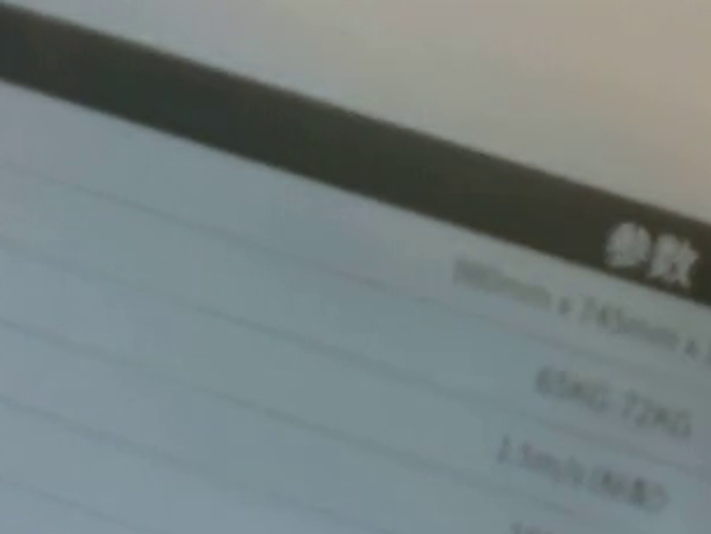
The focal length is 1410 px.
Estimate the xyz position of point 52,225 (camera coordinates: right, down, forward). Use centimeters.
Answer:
(-3.3, -0.4, 15.7)

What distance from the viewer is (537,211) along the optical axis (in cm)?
14.3

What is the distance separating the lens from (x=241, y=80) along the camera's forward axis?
0.152 metres

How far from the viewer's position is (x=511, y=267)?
0.144m

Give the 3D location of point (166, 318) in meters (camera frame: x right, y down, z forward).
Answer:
(-0.020, 0.006, 0.154)

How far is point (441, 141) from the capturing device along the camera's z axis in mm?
146

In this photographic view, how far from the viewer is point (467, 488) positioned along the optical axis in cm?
14.4

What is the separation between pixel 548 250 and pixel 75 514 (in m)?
0.059

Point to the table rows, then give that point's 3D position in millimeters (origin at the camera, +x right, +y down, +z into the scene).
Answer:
(292, 451), at (-7, 20, 149)

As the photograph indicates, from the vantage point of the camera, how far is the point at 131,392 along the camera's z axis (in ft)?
0.506

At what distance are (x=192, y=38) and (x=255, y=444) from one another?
1.72 inches

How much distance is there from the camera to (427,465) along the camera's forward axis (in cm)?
14.5

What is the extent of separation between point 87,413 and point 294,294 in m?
0.027

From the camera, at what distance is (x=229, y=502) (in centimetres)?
15.1

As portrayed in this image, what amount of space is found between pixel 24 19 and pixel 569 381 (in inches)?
2.79
